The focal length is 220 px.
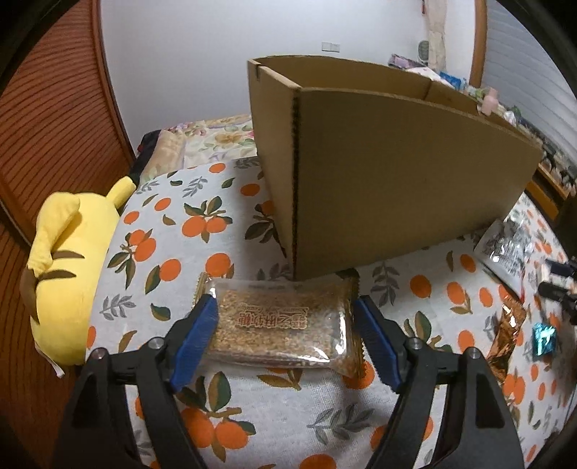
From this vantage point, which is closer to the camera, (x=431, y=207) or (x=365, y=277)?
(x=431, y=207)

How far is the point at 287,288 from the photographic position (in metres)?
0.132

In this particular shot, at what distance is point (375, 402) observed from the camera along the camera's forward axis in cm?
9.7

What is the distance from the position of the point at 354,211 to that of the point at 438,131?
0.059 m

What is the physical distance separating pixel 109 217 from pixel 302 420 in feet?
1.653

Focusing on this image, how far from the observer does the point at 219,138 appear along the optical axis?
92.7cm

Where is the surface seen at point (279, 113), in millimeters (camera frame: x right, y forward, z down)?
(-3, 84, -54)

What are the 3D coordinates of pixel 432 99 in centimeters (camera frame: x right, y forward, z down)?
(24.4, 25.6, -23.5)

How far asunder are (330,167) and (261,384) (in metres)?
0.120

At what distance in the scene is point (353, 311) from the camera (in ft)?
0.371

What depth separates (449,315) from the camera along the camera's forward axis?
12.8 cm

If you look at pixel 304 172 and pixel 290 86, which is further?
pixel 304 172

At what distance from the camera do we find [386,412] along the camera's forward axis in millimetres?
92

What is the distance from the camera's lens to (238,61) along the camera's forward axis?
1.325m

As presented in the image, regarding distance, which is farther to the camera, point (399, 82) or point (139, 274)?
point (399, 82)

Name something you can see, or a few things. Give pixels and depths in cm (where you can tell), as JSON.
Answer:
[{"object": "cardboard box", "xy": [390, 188], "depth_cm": 9.8}, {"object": "orange-print cloth", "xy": [173, 231], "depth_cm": 18.6}, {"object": "yellow plush toy", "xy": [69, 274]}]

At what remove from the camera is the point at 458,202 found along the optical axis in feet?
0.405

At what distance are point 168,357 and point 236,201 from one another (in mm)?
166
